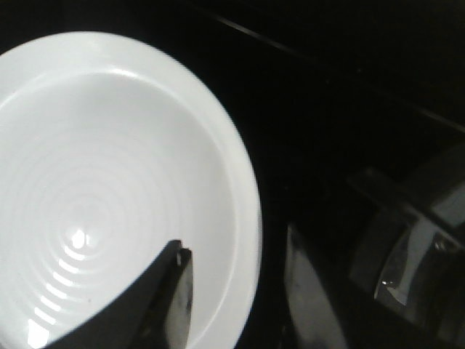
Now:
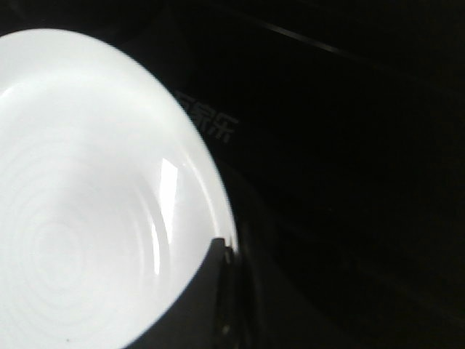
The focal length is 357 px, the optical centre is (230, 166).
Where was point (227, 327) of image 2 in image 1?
on the gripper
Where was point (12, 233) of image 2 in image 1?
out of view
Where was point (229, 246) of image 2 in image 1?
on the gripper
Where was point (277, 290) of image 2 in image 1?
on the gripper
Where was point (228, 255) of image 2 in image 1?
on the gripper
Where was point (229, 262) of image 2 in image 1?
on the gripper
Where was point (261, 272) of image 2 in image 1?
on the gripper
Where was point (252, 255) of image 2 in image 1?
on the gripper
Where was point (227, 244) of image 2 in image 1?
on the gripper
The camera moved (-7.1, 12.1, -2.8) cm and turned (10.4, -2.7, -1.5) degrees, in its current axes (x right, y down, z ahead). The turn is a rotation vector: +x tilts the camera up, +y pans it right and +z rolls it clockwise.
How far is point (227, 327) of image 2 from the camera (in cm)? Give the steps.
In image 1: it moves with the camera, so can't triangulate
Depth ≈ 7.0 cm
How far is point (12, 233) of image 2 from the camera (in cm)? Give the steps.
In image 1: out of view, so can't triangulate
Depth ≈ 14.8 cm
